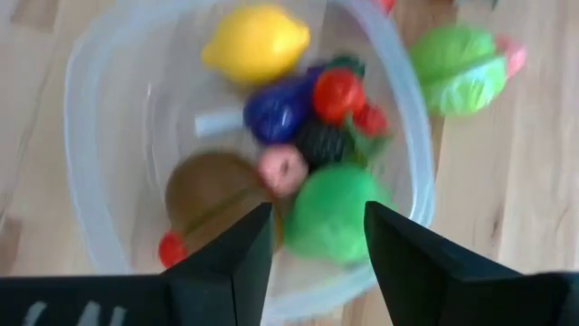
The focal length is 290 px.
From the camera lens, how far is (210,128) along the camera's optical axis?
18.5 cm

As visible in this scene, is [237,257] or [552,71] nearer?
[237,257]

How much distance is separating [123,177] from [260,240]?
143 mm

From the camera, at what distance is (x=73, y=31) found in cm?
19.4

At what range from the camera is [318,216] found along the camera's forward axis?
0.127 meters

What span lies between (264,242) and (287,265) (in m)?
0.099

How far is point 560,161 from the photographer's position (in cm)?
17.9

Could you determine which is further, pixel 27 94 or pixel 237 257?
pixel 27 94

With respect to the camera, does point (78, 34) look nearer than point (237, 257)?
No

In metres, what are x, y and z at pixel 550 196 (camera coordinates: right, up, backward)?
(0.156, -0.020, -0.177)

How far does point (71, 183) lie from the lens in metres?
0.183

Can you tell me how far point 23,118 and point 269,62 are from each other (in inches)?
6.58

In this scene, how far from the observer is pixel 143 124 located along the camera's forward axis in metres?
0.186

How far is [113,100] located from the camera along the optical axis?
18.8 cm

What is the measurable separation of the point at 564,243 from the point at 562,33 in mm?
133

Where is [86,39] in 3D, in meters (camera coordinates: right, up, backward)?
(-0.139, 0.083, -0.193)

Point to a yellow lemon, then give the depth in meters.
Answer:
[256,41], 0.151 meters

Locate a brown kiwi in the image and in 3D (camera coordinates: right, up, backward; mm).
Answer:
(213, 196), at (-38, -15, -136)

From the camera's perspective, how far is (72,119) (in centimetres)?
18.7
